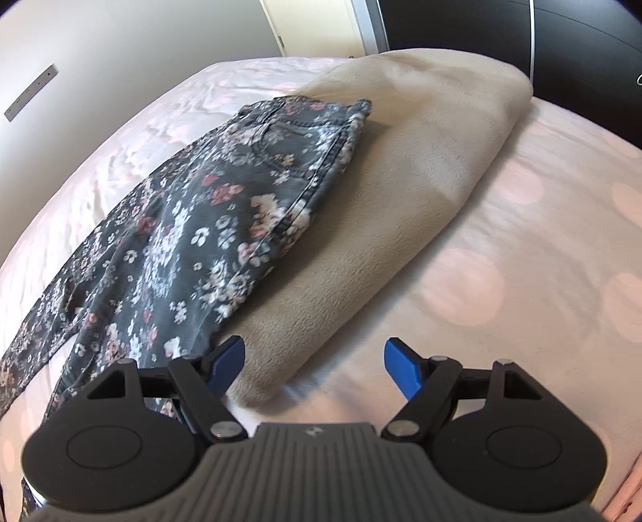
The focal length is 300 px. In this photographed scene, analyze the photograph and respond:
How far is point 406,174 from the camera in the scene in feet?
0.795

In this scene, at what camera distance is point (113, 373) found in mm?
73

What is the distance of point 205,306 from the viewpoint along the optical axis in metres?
0.202

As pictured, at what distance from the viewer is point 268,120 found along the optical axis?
28.2 centimetres

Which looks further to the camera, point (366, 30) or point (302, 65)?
point (366, 30)

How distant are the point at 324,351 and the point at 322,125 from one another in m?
0.198

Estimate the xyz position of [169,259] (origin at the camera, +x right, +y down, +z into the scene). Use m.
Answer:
(-0.133, -0.010, 0.247)

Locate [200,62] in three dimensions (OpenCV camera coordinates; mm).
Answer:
(-787, -1404, 1551)

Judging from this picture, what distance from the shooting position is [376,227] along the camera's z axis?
0.738 ft

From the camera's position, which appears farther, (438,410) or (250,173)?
(250,173)

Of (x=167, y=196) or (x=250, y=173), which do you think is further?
(x=167, y=196)

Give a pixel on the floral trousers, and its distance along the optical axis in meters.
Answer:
(192, 224), 0.234 meters

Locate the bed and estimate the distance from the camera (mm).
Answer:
(521, 249), 225 mm

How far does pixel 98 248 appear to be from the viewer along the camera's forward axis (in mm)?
423

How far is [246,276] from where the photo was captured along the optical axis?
0.201 metres

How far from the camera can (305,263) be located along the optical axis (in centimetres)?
21.7

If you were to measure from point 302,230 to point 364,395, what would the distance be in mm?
128

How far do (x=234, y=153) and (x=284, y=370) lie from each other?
198mm

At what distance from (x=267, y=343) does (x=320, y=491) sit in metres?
0.157

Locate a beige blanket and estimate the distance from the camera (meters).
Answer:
(401, 169), 0.244 meters
